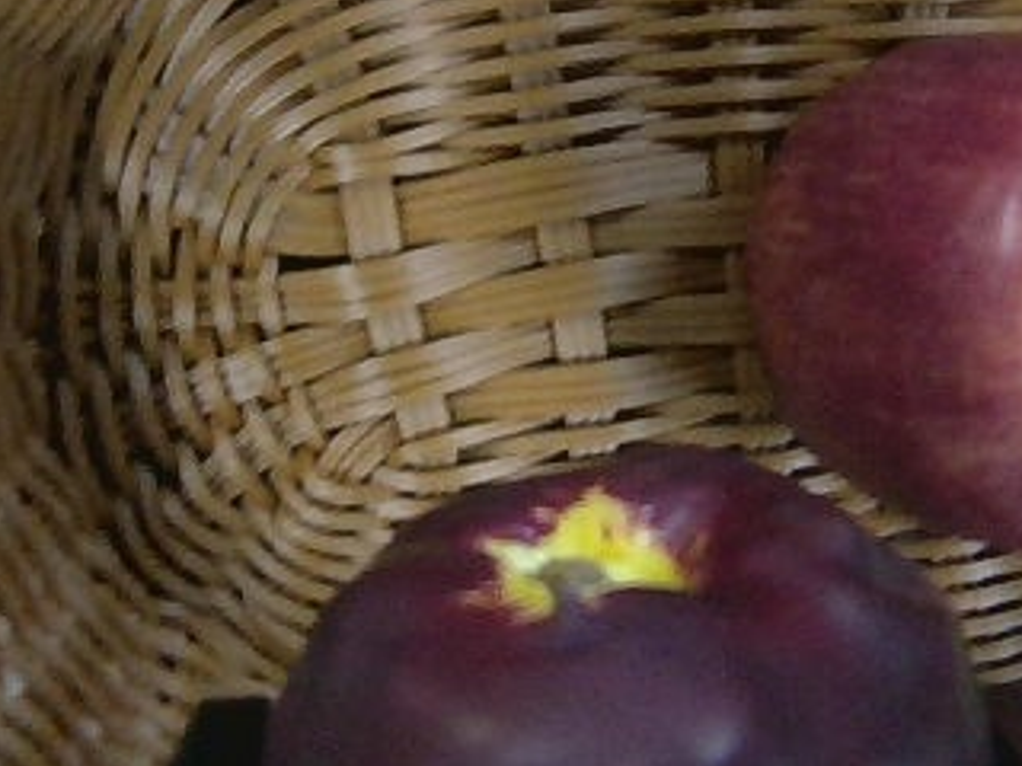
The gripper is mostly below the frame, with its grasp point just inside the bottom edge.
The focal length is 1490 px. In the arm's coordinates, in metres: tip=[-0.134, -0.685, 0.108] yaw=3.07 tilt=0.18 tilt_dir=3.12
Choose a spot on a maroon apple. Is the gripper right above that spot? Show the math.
Maroon apple: pixel (621, 732)
Spot straight below the gripper: (607, 751)
Offset right in the image ~ -0.006 m
Offset up in the image ~ 0.018 m
Image right, in the arm's axes = (cos(yaw), sin(yaw)) = (cos(3.07), sin(3.07)) = (-0.997, 0.072)
Image up, in the arm's axes = (-sin(yaw), cos(yaw)) = (-0.072, -0.997)
Move = offset right * image right + offset up * image up = -0.006 * (-0.997, 0.072) + 0.018 * (-0.072, -0.997) = (0.005, -0.018) m
Goal = tip + move = (-0.134, -0.685) + (0.005, -0.018) = (-0.129, -0.703) m
Distance to move = sqrt(0.005**2 + (-0.018)**2) = 0.019 m
Lined up (within 0.02 m)? 0.019 < 0.02, so yes
